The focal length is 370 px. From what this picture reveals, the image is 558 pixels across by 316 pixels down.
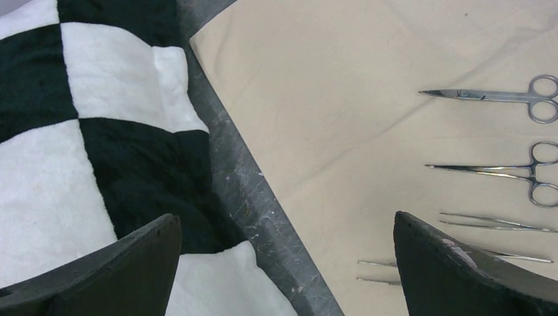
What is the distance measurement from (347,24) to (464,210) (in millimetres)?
269

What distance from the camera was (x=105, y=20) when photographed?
1.421 feet

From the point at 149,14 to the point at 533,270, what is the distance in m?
0.526

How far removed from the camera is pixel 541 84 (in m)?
0.370

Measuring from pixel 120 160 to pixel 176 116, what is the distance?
0.118 metres

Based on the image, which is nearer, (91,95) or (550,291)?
(550,291)

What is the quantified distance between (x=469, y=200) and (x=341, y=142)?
0.147m

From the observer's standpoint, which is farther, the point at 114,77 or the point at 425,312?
the point at 114,77

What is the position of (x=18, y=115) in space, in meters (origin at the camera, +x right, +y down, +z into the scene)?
(-0.228, -0.037, 0.329)

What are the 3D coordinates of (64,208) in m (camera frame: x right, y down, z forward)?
(-0.164, 0.039, 0.285)

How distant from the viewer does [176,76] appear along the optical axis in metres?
0.468

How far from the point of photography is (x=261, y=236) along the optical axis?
42.2 cm

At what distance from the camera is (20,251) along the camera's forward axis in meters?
0.267

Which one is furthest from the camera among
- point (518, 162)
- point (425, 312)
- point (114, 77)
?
point (114, 77)

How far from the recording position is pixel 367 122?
42.0 centimetres

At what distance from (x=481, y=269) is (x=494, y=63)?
0.382 m

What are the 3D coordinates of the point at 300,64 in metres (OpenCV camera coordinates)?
(0.028, -0.119, 0.478)

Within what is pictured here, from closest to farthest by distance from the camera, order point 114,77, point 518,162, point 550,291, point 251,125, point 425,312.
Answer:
point 550,291, point 425,312, point 518,162, point 114,77, point 251,125

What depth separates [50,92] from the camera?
1.140 ft

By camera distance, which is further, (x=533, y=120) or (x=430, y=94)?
(x=430, y=94)

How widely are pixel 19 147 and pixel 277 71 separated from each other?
29.4cm

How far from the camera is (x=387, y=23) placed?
0.456m

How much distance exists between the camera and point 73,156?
311 millimetres
